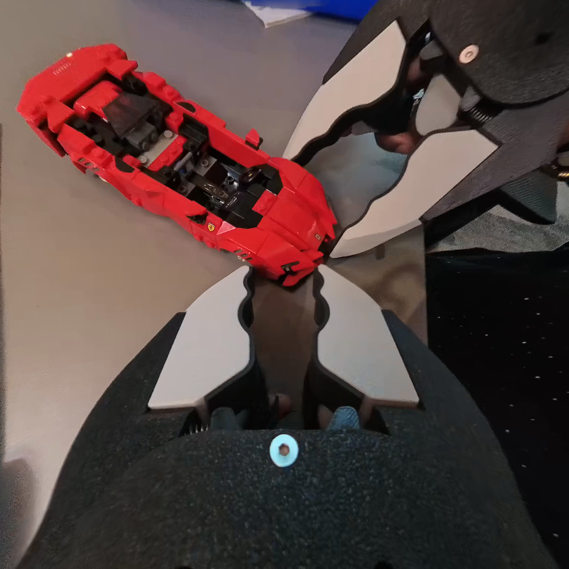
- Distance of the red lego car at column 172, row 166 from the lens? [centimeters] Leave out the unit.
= 13.4
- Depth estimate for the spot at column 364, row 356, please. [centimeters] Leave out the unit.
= 7.5
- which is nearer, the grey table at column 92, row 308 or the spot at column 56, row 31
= grey table at column 92, row 308
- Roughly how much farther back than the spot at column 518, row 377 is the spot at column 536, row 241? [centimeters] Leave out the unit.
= 109.5
